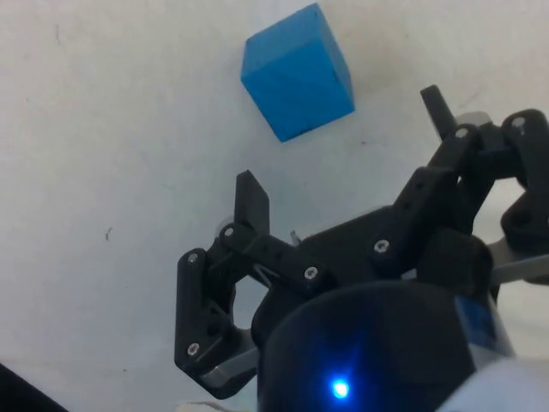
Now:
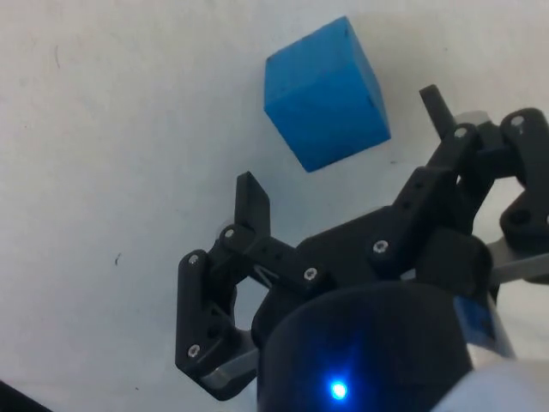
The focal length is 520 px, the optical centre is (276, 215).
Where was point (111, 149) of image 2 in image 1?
[104, 124]
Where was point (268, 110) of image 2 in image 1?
[245, 80]
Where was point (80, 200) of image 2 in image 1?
[74, 174]
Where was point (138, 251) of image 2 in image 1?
[127, 226]
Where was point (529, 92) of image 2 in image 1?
[485, 78]
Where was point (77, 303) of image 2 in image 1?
[69, 278]
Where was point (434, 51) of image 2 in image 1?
[397, 37]
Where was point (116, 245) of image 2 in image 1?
[107, 220]
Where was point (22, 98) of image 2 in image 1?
[25, 73]
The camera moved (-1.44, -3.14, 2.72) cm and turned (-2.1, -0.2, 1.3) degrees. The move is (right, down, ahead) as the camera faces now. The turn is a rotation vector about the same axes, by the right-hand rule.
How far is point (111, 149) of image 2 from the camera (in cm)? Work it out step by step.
In image 1: (104, 124)
Lens distortion: small
Corrected for the turn = (104, 124) rotated by (2.1, 0.2, -1.3) degrees = (103, 108)
Parallax in y = 108 - 149 = -41 px
Pixels from centre = 108 - 215 = -107 px
Depth = (focal length * move down - pixels from centre * move ahead) / parallax = (520 * (-3.14) - (-107) * 2.72) / (-41) = (-1632.8 - (-291.04)) / (-41) = -1341.76 / (-41) = 32.7 cm
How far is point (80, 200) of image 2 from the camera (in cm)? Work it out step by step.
In image 1: (74, 174)
Lens distortion: small
Corrected for the turn = (74, 174) rotated by (2.1, 0.2, -1.3) degrees = (74, 159)
Parallax in y = 159 - 200 = -41 px
Pixels from centre = 159 - 215 = -56 px
Depth = (focal length * move down - pixels from centre * move ahead) / parallax = (520 * (-3.14) - (-56) * 2.72) / (-41) = (-1632.8 - (-152.32)) / (-41) = -1480.48 / (-41) = 36.1 cm
